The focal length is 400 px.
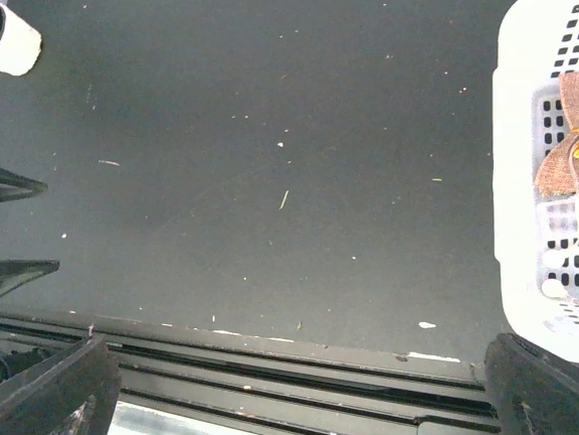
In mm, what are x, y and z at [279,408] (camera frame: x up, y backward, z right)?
(-205, -421, -10)

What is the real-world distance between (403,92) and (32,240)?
0.587 meters

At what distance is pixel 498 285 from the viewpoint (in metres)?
0.358

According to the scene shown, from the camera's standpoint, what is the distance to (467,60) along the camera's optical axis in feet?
1.308

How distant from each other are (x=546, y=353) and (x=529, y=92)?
361mm

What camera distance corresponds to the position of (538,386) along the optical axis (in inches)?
2.91

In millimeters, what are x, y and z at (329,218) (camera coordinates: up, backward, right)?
(-1, -431, 43)

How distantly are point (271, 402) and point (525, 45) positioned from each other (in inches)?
15.95

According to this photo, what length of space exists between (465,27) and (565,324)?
30.3 cm

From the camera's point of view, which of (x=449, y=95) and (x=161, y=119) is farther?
(x=161, y=119)

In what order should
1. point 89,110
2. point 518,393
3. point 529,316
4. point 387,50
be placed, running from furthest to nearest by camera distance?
point 89,110 > point 387,50 > point 529,316 > point 518,393

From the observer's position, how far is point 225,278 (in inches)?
18.51

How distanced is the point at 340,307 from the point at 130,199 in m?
0.329

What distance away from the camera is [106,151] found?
581 millimetres

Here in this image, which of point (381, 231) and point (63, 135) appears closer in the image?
point (381, 231)

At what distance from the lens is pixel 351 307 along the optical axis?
407 mm

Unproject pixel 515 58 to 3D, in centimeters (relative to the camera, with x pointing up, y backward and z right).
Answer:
(11.6, -28.4, 16.5)

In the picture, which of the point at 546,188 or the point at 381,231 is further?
the point at 381,231

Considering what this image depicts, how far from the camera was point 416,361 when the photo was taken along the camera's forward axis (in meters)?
0.380

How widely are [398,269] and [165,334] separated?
0.300 metres

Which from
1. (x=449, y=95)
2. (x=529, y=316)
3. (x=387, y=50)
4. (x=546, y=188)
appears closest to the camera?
(x=529, y=316)

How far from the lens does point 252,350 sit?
448mm

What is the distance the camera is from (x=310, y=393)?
1.347 ft
